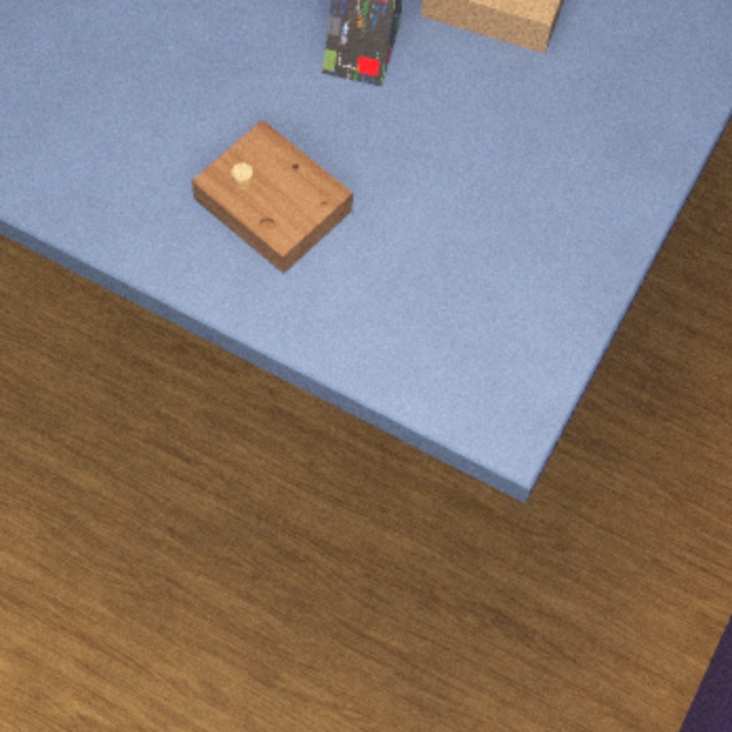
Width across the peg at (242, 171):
1.4 centimetres
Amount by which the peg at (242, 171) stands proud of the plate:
1.2 centimetres
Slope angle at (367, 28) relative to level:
61 degrees
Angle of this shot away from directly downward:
25 degrees
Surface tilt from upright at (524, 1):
90 degrees
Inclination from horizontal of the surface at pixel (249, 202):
0 degrees
